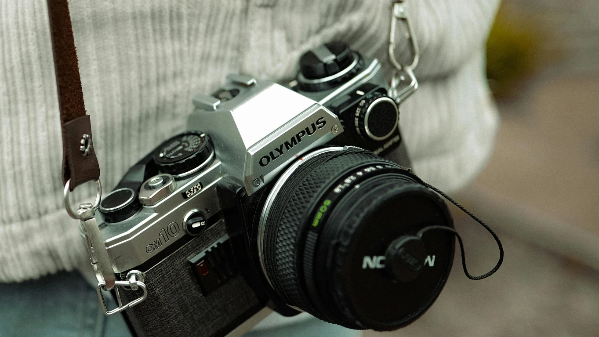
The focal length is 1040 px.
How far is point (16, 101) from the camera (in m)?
0.383
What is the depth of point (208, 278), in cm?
39.7
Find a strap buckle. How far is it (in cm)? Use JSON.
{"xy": [401, 70], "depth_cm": 41.5}
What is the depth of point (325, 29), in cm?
40.3
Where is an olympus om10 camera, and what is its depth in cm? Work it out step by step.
Location: (277, 215)
Opposite edges: (113, 290), (397, 163)
Size in the image = √((397 - 113)² + (290 - 163)²) = 311 px
Actual size ≈ 11.4 cm
Distance = focal length × actual size / size in the image = 1040 × 11.4 / 311 = 38.1 cm
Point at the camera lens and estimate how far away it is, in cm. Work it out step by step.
Location: (354, 240)
Opposite edges: (270, 195), (443, 286)
Size in the image = √((443 - 270)² + (286 - 195)²) = 195 px
Actual size ≈ 6.7 cm
Distance = focal length × actual size / size in the image = 1040 × 6.7 / 195 = 35.7 cm
